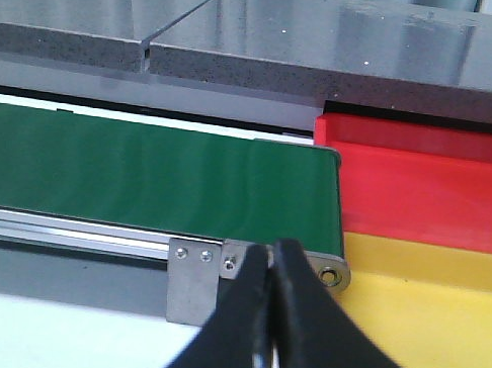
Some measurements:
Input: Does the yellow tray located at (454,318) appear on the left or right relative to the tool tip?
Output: right
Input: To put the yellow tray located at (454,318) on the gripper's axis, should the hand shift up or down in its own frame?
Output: down
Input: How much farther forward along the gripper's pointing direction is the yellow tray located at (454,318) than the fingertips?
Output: 7.9 inches
